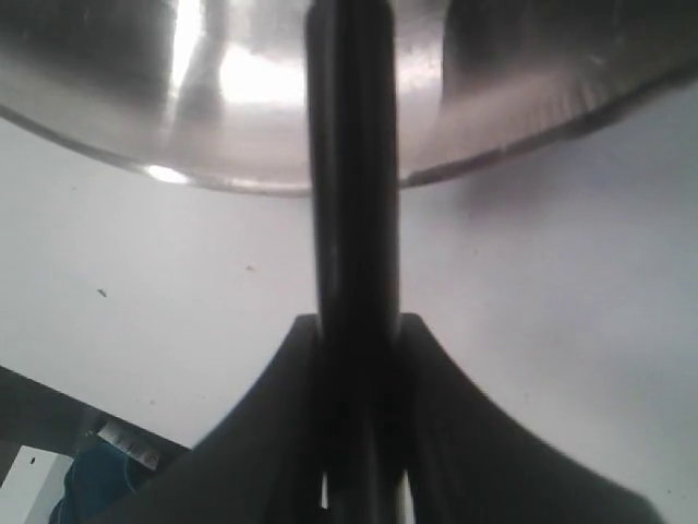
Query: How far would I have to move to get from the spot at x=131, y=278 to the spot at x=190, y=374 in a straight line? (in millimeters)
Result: ~42 millimeters.
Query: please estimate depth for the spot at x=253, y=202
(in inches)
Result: ~5.6 inches.
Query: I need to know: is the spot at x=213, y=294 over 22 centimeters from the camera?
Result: No.
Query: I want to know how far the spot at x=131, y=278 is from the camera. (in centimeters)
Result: ~17.4 centimeters.
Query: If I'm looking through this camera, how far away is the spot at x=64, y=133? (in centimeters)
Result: ~14.5 centimeters.
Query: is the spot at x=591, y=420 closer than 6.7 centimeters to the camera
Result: No.
